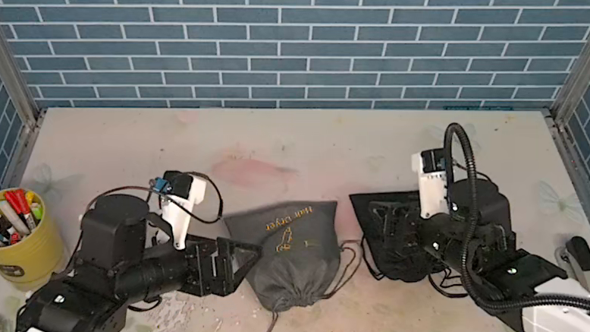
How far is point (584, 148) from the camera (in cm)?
121.2
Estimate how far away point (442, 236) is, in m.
0.717
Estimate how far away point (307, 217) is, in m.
0.990
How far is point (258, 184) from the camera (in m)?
1.109
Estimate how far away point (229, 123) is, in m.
1.228
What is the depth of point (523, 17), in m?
1.104
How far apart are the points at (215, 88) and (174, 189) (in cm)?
58.7
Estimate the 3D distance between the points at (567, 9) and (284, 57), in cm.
55.7
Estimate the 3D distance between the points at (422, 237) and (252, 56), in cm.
57.6
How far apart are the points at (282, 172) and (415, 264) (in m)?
0.341
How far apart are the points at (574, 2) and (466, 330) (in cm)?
65.3
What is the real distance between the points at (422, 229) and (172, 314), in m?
0.446
